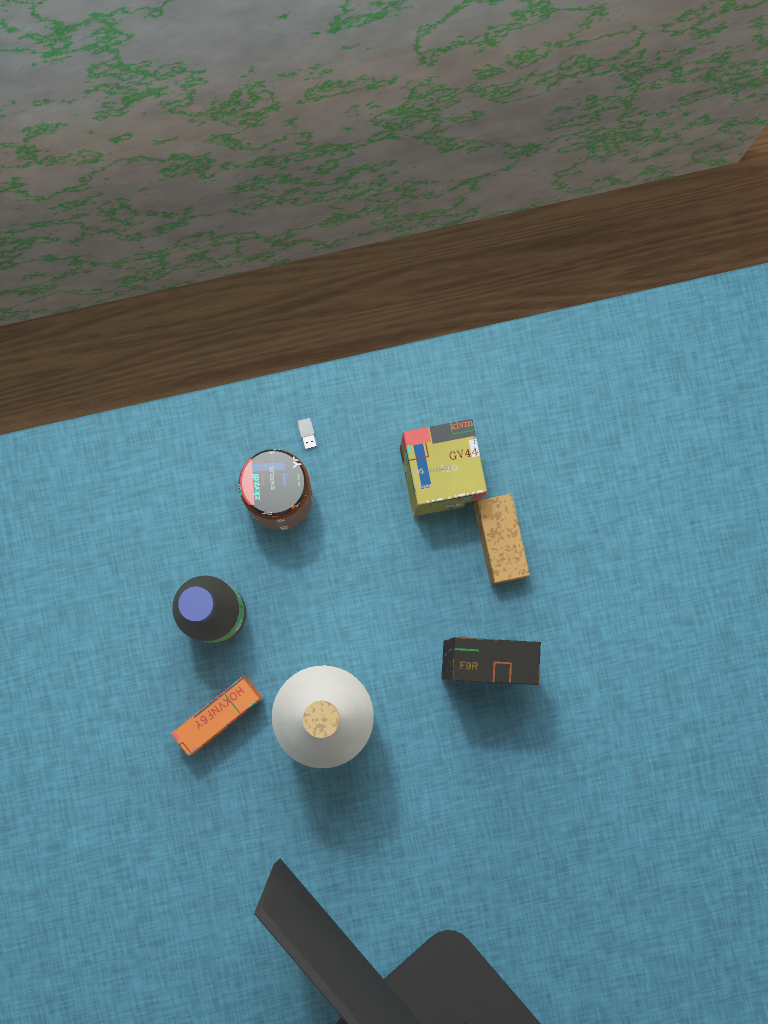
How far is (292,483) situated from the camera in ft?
5.12

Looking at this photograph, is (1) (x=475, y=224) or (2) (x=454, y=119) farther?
(1) (x=475, y=224)

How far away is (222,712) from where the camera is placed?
5.273ft

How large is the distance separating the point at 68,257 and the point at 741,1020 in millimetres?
1219

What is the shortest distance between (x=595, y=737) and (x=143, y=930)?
1.596 ft

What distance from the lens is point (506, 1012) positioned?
1647mm

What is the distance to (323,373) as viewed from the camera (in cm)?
171.4

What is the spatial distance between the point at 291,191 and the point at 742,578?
767mm

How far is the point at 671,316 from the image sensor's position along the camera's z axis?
1.73m

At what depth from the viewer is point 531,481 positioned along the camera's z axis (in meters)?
1.71

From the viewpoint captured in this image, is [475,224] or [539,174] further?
[475,224]

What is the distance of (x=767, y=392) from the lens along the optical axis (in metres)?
1.72

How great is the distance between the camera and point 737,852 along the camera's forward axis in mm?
1676

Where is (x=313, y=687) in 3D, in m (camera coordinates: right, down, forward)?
(-0.059, 0.148, 1.420)

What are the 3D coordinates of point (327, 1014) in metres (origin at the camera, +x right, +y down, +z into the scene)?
(-0.056, 0.494, 1.654)

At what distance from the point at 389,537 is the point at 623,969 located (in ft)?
1.60

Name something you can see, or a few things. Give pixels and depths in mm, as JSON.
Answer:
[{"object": "USB stick", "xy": [307, 433], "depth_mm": 1698}]

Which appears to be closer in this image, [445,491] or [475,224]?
[445,491]
